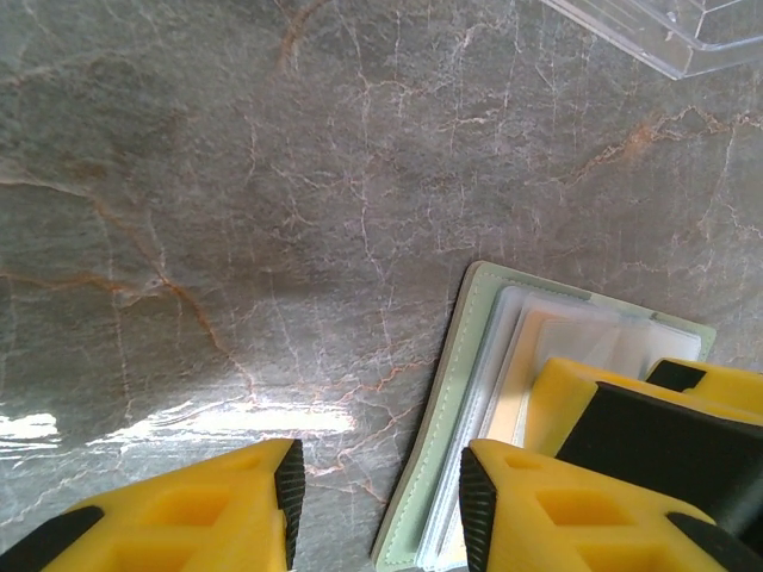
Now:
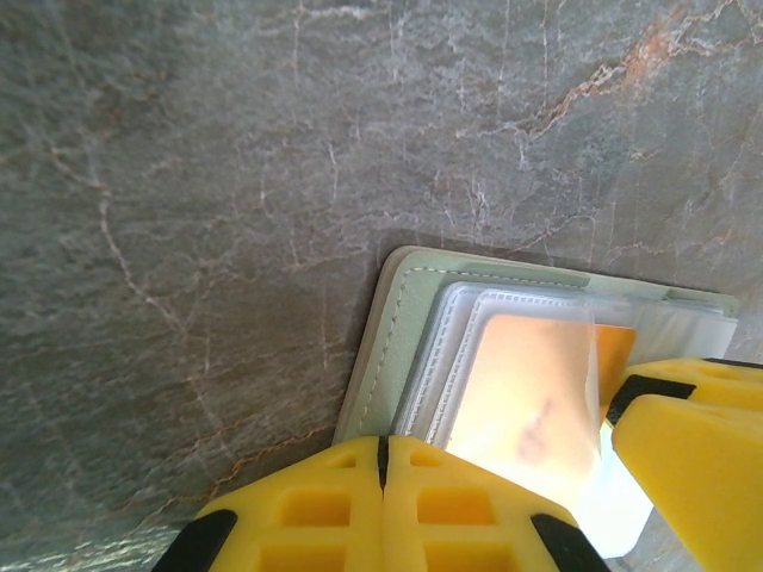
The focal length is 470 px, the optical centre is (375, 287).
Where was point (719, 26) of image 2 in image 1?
[684, 123]
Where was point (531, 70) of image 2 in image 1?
[566, 149]
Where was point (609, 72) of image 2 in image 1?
[613, 150]
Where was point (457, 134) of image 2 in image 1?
[525, 183]
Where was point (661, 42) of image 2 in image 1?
[645, 132]
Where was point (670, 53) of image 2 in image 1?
[652, 138]
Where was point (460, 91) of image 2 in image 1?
[528, 159]
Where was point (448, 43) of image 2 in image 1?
[523, 134]
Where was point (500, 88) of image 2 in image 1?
[549, 158]
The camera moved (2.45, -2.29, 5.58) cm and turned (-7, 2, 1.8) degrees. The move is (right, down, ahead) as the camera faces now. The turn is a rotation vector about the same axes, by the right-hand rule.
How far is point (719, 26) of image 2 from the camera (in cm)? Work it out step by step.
Match in image 1: (684, 123)
Lens distortion: small
With the camera's turn undone = (684, 123) rotated by (7, -2, -1.8) degrees = (670, 50)
Disparity in x = 670 − 719 = -49 px
Pixels from centre = 670 − 375 = 295 px
Depth = (focal length × move right − pixels from centre × move ahead) / disparity = (470 × 2.45 − 295 × 5.58) / (-49) = (1151.5 − 1646.1) / (-49) = -494.6 / (-49) = 10.1 cm
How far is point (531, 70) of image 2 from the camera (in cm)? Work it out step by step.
Match in image 1: (566, 149)
Lens distortion: small
With the camera's turn undone = (566, 149) rotated by (7, -2, -1.8) degrees = (550, 80)
Disparity in x = 550 − 531 = 19 px
Pixels from centre = 550 − 375 = 175 px
Depth = (focal length × move right − pixels from centre × move ahead) / disparity = (470 × 2.45 − 175 × 5.58) / 19 = (1151.5 − 976.5) / 19 = 175 / 19 = 9.2 cm
